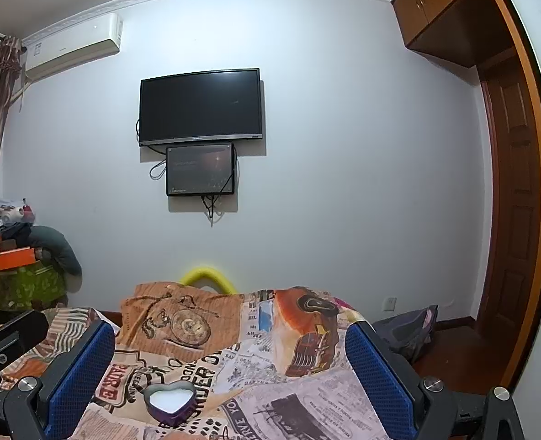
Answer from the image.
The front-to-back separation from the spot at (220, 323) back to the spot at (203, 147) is 0.65 metres.
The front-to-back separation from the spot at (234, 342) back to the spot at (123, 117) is 0.75 metres.
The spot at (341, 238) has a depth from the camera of 1.67 metres.
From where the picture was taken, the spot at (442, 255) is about 1.72 metres away.
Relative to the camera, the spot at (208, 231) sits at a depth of 1.63 metres.
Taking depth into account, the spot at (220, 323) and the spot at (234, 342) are 0.10 metres apart.
